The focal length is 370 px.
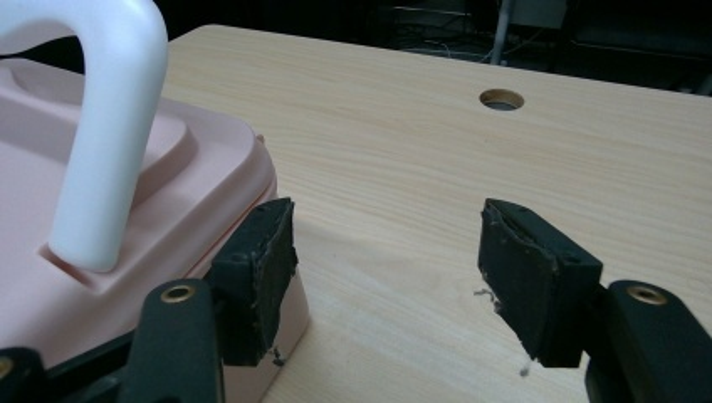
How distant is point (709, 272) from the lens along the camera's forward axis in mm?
250

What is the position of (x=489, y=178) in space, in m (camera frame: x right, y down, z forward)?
(0.121, -0.020, 0.330)

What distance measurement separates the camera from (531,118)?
0.391 m

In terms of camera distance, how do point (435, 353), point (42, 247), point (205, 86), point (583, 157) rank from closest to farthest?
1. point (42, 247)
2. point (435, 353)
3. point (583, 157)
4. point (205, 86)

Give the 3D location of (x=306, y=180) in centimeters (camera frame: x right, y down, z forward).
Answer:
(-4.6, -1.9, 34.4)

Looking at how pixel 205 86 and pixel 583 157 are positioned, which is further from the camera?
pixel 205 86

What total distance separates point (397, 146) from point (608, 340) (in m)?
0.320

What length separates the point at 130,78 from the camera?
10.0 centimetres

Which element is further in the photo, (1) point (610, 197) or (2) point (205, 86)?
(2) point (205, 86)

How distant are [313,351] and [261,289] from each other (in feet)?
0.581

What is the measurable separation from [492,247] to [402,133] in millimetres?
307

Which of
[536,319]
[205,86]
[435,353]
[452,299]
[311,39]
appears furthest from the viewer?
[311,39]

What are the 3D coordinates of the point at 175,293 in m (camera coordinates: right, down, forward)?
(-0.033, 0.017, 0.067)

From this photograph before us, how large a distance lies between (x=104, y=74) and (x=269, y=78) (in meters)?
0.422

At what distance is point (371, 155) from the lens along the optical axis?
0.365 meters

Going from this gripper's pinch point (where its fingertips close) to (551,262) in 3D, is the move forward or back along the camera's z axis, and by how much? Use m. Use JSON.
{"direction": "back", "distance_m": 0.043}

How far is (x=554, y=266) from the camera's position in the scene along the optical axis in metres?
0.069

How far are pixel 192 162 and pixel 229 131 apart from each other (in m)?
0.023

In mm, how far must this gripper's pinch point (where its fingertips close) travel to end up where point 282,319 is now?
126

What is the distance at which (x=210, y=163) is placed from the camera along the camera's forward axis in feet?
0.477

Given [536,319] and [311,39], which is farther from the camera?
[311,39]

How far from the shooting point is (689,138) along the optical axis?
1.153ft

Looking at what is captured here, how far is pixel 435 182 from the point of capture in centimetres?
33.1

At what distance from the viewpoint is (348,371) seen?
220 mm

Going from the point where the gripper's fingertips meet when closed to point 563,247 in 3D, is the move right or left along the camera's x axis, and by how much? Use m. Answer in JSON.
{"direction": "right", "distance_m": 0.033}

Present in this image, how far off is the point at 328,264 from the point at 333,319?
0.045 meters

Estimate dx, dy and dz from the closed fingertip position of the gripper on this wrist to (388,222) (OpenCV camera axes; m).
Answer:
(0.019, 0.011, 0.190)
